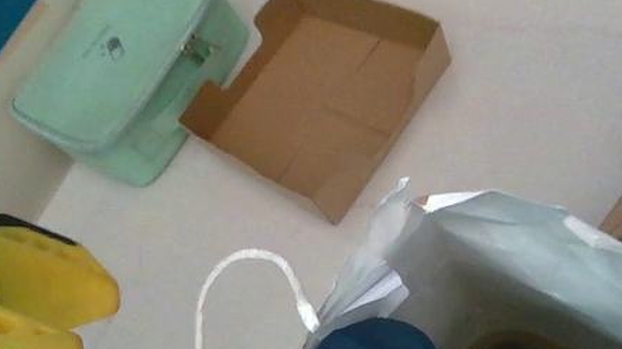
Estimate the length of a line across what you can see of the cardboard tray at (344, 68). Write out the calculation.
Actual span ≈ 21.2 cm
Opposite edges: (259, 172), (376, 2)
Span in pixels = sqrt((376 - 259)^2 + (172 - 2)^2) = 206 px
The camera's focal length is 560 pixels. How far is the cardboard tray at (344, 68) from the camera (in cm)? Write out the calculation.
Depth = focal length * actual span / span in pixels = 560 * 21.2 / 206 = 57.6 cm
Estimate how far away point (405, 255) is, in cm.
24.1
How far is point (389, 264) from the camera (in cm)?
23.2
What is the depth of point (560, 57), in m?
0.508
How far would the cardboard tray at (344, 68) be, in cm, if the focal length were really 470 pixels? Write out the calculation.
Depth = focal length * actual span / span in pixels = 470 * 21.2 / 206 = 48.4 cm
